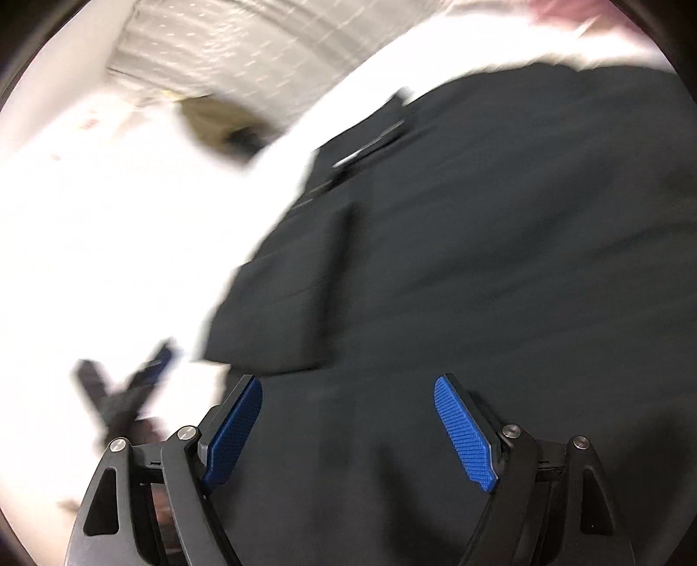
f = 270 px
Assess if the point at (186, 123) is at a larger distance from the camera than the point at (428, 505).
Yes
How far from the point at (186, 123) is the point at (411, 89)?
About 2157 millimetres
Tell me the distance from the viewpoint to the point at (487, 198).
About 148 millimetres
How much distance separates the camera from the point at (250, 239)?
About 620 millimetres
Is the point at (411, 89) more distant from the camera than 620 millimetres?
No
I'd like the distance from the camera to the point at (420, 115).
About 232 millimetres
